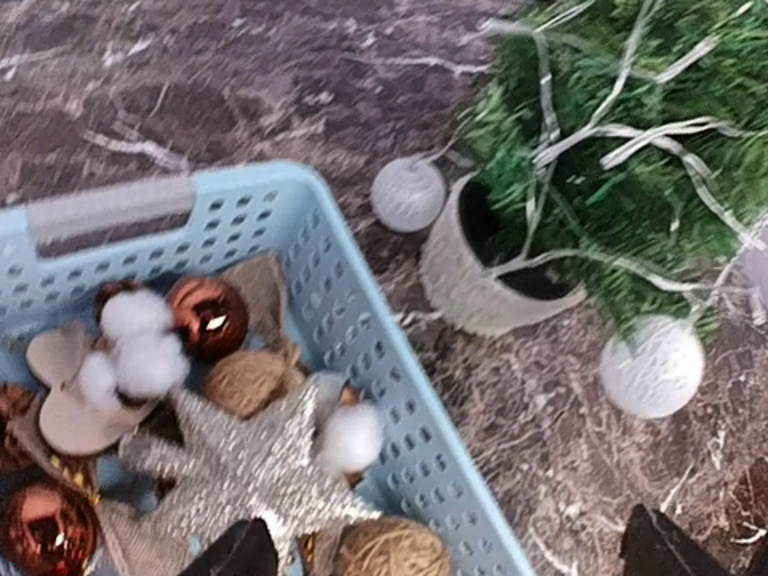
(1) If a person carried the frosted white pot seen at column 474, row 301 to the pine cone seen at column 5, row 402, would they be moving it farther from the camera or closer to the camera?
Solution: closer
(2) If the gripper moved straight forward, would it pass the frosted white pot seen at column 474, row 301 at a distance of more than 0.03 m? Reply YES or NO.
Solution: YES
(3) In the photo, does the frosted white pot seen at column 474, row 301 lie right or left of the pine cone?
Solution: right
(4) in the picture, is the frosted white pot seen at column 474, row 301 down or up relative to the pine cone?
Solution: up
